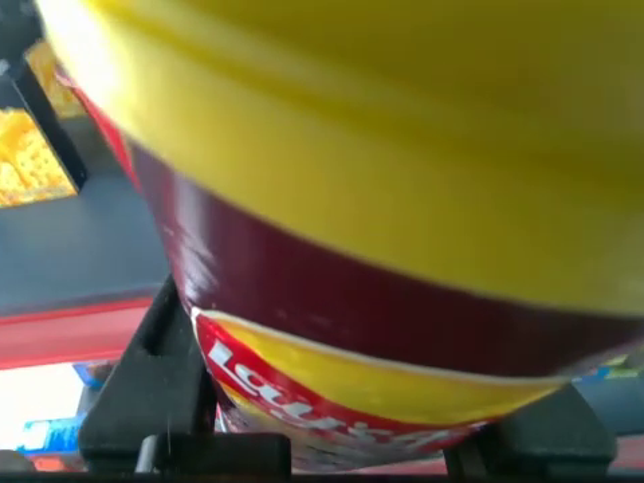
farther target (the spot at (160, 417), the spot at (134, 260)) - The spot at (134, 260).
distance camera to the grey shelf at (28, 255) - 12.0 inches.
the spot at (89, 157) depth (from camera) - 15.0 inches.
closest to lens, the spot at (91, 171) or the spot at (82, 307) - The spot at (82, 307).
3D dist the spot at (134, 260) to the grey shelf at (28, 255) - 3.3 inches.
